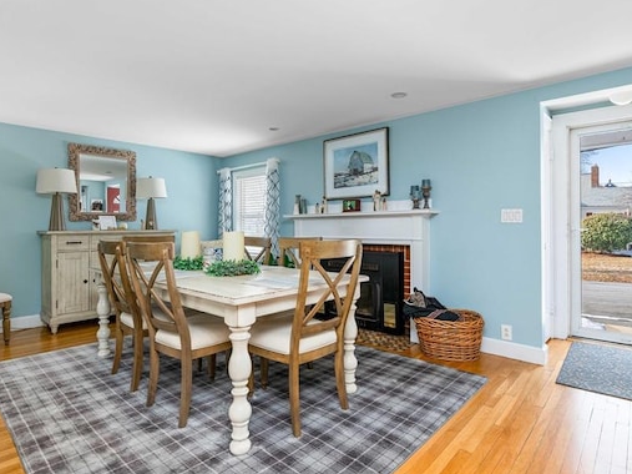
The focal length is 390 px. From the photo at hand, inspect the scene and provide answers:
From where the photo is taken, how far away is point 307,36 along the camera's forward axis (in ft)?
7.28

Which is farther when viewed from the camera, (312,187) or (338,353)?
(312,187)

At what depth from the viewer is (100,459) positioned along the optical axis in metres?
1.79

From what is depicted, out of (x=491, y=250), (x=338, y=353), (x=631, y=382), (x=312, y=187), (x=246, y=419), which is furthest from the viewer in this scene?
(x=312, y=187)

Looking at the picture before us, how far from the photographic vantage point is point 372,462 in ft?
5.80

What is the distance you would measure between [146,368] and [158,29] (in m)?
2.30

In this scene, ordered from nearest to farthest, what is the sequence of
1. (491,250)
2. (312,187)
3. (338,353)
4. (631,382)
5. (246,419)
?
(246,419) → (338,353) → (631,382) → (491,250) → (312,187)

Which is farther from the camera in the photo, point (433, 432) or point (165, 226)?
point (165, 226)

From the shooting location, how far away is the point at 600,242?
3.61 m

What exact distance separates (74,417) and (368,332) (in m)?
2.58

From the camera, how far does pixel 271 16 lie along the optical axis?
1.99m

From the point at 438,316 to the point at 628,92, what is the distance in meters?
2.17

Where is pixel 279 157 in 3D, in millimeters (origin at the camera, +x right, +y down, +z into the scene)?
(-476, -1041, 5055)

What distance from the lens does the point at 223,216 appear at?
5.58 m

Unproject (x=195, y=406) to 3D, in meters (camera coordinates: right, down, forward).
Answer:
(-0.72, 1.00, 2.32)

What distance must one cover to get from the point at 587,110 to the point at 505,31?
1.69 metres

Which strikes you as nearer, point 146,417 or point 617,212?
point 146,417

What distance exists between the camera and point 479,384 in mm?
2625

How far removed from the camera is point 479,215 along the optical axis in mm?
3357

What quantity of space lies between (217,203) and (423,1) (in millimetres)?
4536

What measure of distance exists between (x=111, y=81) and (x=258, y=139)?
2058 mm

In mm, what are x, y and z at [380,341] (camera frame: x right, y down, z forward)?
(603, 967, 3642)

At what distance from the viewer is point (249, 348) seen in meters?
2.17
